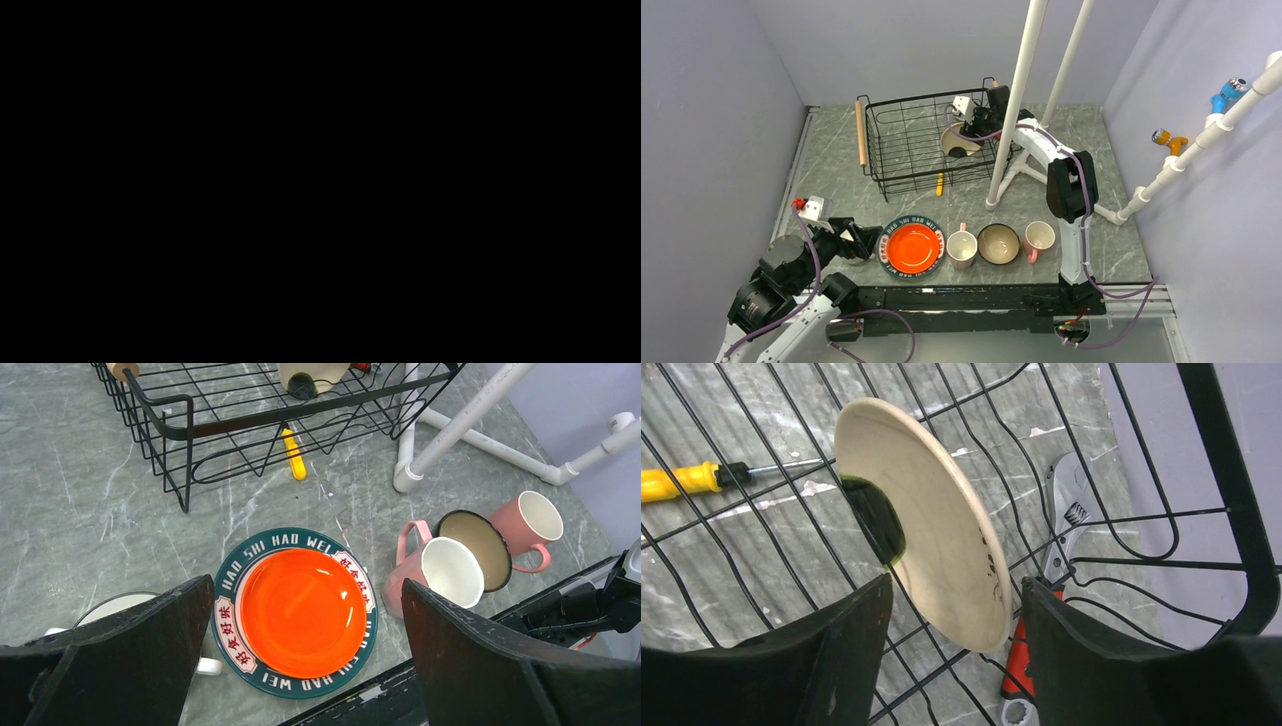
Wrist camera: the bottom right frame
**Question:** Which is closer to the gripper's fingertips, the red-handled wrench at (1017, 668) or the cream dish at (928, 536)?
**Answer:** cream dish

